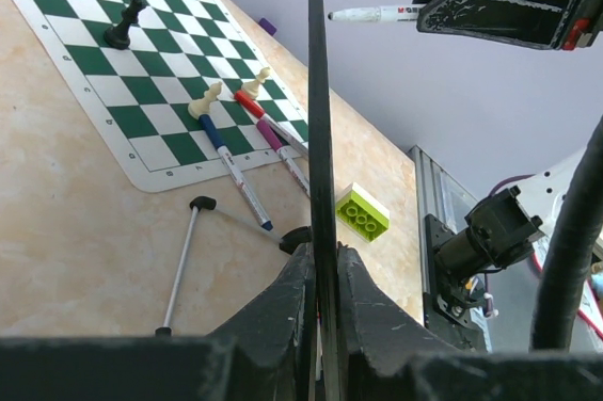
Robot, how far are your fingertips from the board near (133, 86) in inches? Return JSON.

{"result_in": 14.9}

Find the depth of the marker near (385, 13). Answer in inches. Return JSON.

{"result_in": 10.6}

how far left-right is the marker near (385, 13) relative to the hand
Answer in inches. Return JSON. Use signs: + is left.

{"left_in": -1.4}

